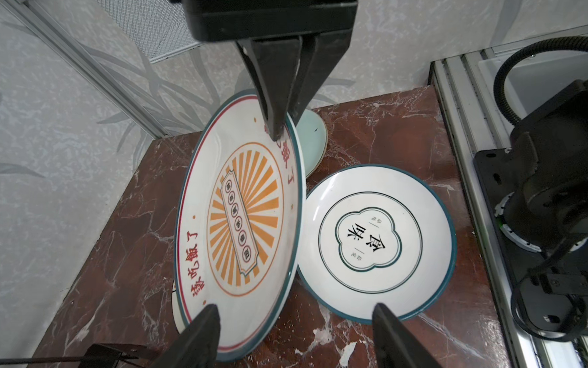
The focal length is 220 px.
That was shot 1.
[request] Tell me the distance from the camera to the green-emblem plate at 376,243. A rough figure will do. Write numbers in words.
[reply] thirty centimetres
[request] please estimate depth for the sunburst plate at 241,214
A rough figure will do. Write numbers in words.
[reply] nineteen centimetres
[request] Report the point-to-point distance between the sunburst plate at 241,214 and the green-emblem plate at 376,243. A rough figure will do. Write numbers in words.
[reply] nineteen centimetres
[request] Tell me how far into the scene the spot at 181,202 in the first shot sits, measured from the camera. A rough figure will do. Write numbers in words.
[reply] twenty-six centimetres
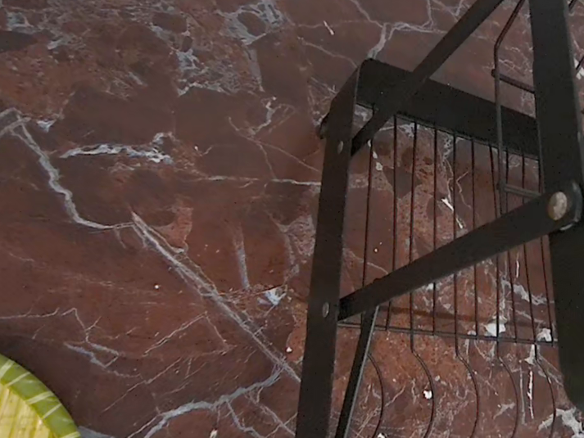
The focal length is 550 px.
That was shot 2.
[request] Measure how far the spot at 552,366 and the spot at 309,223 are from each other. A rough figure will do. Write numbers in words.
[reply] twenty-three centimetres
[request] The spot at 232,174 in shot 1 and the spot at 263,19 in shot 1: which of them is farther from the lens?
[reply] the spot at 232,174 in shot 1
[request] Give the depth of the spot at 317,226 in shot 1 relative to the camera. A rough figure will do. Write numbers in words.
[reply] thirty-three centimetres
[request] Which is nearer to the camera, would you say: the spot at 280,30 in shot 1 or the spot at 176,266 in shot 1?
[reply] the spot at 280,30 in shot 1
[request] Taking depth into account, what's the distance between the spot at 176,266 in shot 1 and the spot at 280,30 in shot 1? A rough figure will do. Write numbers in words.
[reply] twenty-three centimetres
